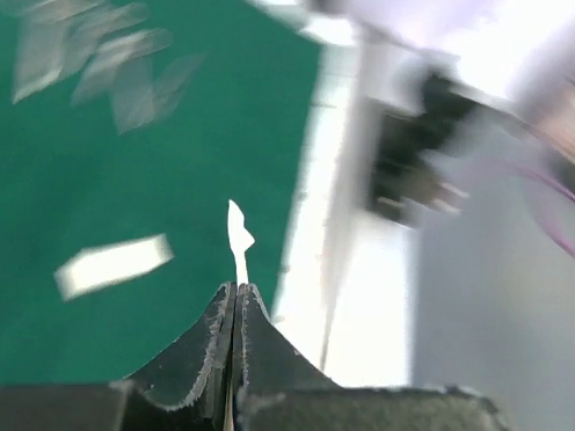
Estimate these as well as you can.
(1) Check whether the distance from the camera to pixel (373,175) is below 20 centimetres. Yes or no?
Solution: No
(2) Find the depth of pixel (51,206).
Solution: ~33.1 centimetres
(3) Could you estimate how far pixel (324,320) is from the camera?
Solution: ~42.3 centimetres
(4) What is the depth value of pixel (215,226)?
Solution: ~40.0 centimetres
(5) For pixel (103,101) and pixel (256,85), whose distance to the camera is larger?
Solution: Pixel (256,85)
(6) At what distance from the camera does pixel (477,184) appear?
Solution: ~66.4 centimetres
